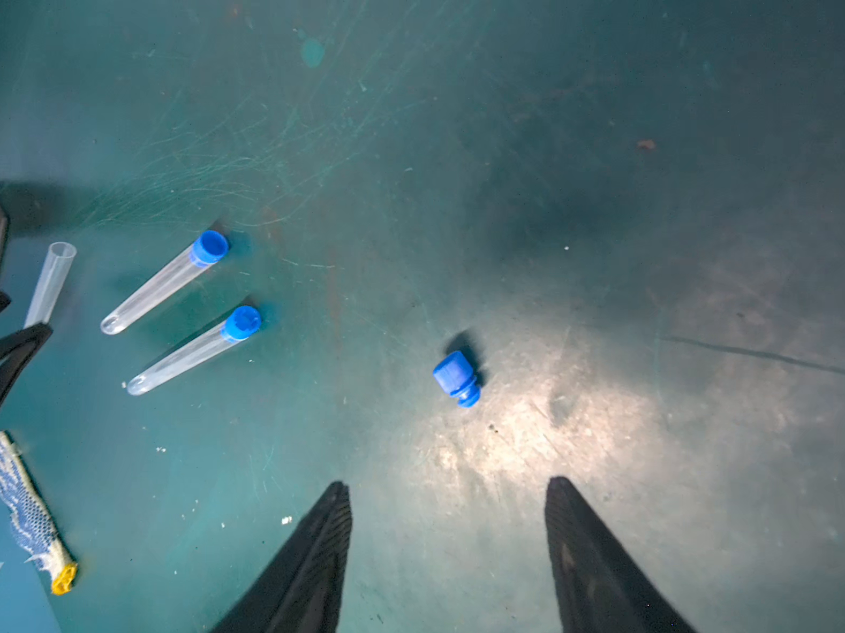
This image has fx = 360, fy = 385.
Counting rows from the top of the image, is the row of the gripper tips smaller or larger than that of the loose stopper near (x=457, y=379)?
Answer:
larger
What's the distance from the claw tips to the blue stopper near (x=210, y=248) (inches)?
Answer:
7.5
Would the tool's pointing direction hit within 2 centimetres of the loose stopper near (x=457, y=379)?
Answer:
yes
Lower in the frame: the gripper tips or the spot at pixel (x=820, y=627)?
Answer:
the spot at pixel (x=820, y=627)
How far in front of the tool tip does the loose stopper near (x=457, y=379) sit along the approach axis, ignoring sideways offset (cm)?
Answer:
5.9
